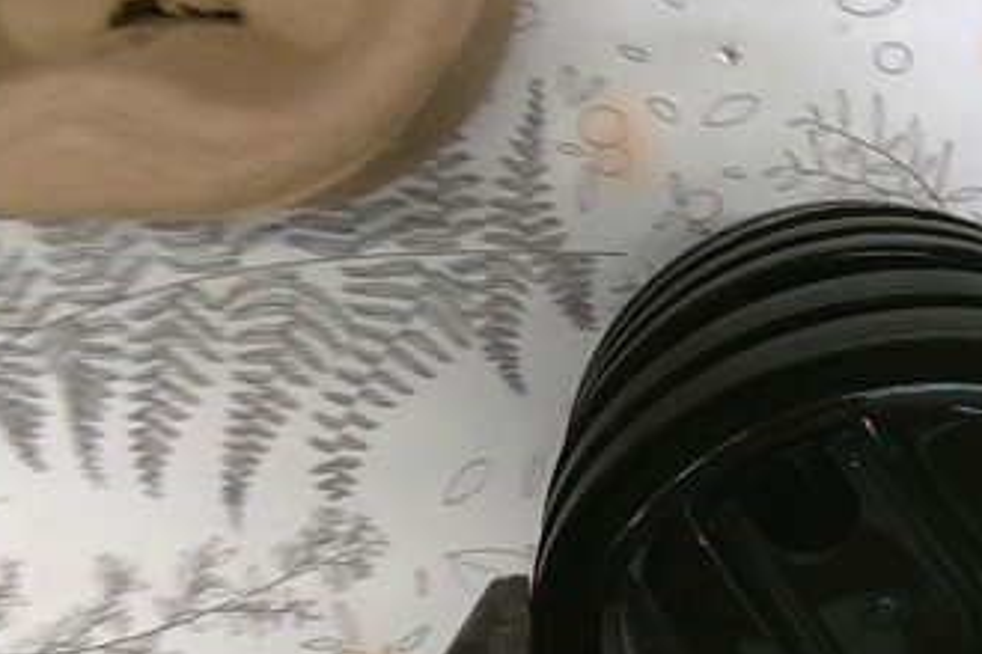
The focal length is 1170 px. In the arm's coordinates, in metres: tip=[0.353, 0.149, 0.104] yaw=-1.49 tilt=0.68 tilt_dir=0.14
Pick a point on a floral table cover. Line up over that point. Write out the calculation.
Floral table cover: pixel (93, 506)
Going straight down, the gripper lands at: (570, 609)
Offset right in the picture ≈ -0.107 m
Offset up in the picture ≈ -0.010 m (measured parallel to the ground, though from here the point appears above the landing spot)
Picture right, in the arm's axes = (cos(yaw), sin(yaw)) = (cos(-1.49), sin(-1.49)) = (0.081, -0.997)
Picture up, in the arm's axes = (-sin(yaw), cos(yaw)) = (0.997, 0.081)
Move = offset right · picture right + offset up · picture up = -0.107 · (0.081, -0.997) + (-0.010) · (0.997, 0.081) = (-0.019, 0.106) m
New position = tip + move = (0.353, 0.149) + (-0.019, 0.106) = (0.334, 0.255) m
Distance to move = √((-0.019)² + 0.106²) = 0.108 m
Lined up before the move (within 0.02 m)? 0.108 ≥ 0.02, so no
